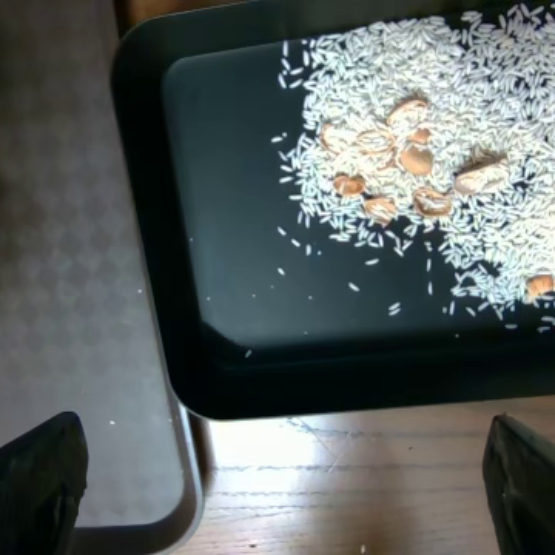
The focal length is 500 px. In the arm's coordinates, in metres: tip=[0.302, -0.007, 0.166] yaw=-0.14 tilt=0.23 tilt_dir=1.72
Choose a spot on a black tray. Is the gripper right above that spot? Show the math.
Black tray: at (202, 105)
Spot straight below the gripper: (302, 271)
Error right in the image ~ -0.050 m
Error up in the image ~ 0.085 m
Image right, in the arm's axes = (cos(yaw), sin(yaw)) = (cos(-0.14), sin(-0.14)) = (0.990, -0.140)
Image up, in the arm's axes = (-sin(yaw), cos(yaw)) = (0.140, 0.990)
Move = error right * image right + error up * image up = -0.050 * (0.990, -0.140) + 0.085 * (0.140, 0.990) = (-0.038, 0.091) m
New position = tip + move = (0.302, -0.007) + (-0.038, 0.091) = (0.264, 0.084) m
Length of the move = sqrt((-0.038)**2 + 0.091**2) = 0.099 m
Lined up (within 0.02 m)? 0.099 >= 0.02, so no
